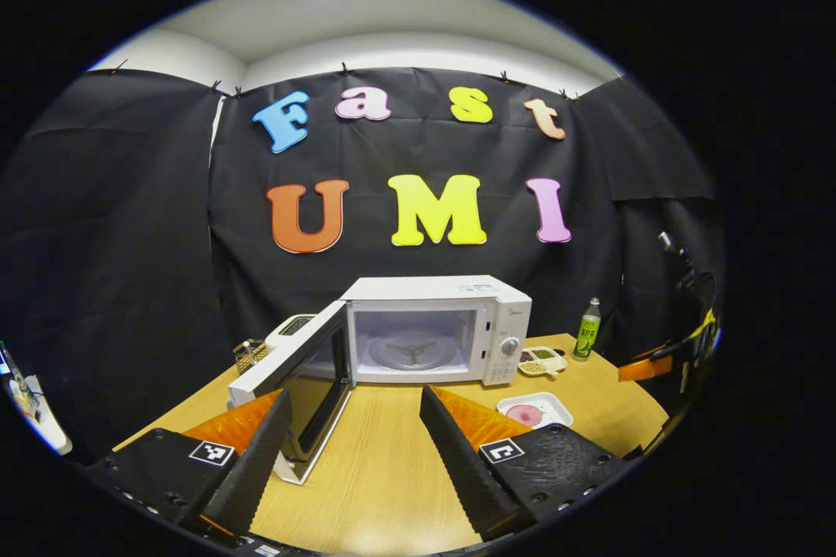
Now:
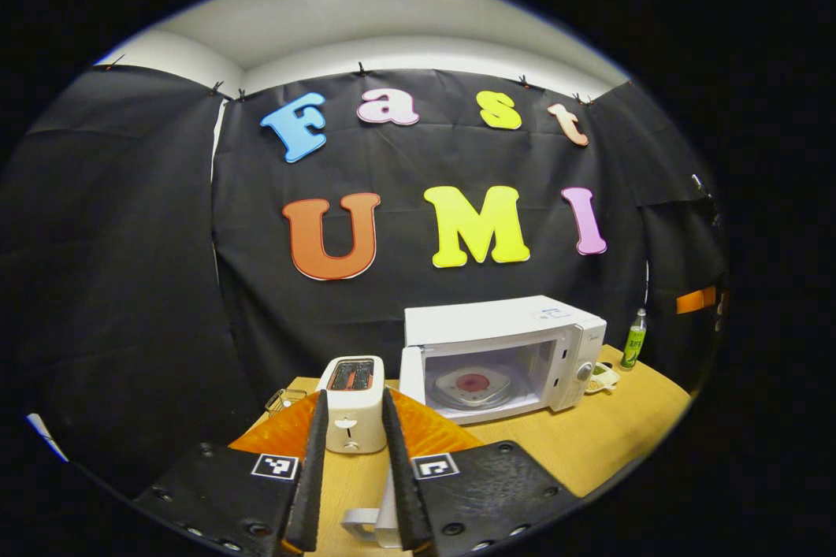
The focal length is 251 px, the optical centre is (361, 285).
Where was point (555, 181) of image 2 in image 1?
[521, 172]
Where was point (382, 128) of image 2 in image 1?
[356, 122]
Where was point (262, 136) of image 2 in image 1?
[253, 130]
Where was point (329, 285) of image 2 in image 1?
[302, 258]
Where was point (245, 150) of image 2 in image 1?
[238, 141]
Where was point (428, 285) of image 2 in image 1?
[387, 261]
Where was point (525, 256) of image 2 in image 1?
[481, 239]
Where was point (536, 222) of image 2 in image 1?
[497, 209]
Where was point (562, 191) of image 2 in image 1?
[527, 182]
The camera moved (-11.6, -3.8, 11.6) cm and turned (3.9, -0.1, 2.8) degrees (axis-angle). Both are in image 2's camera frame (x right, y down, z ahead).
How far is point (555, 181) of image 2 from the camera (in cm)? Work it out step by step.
In image 1: (521, 172)
Lens distortion: too large to triangulate
Depth by eye ≈ 63.4 cm
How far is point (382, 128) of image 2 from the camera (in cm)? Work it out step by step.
In image 1: (356, 122)
Lens distortion: too large to triangulate
Depth by eye ≈ 69.0 cm
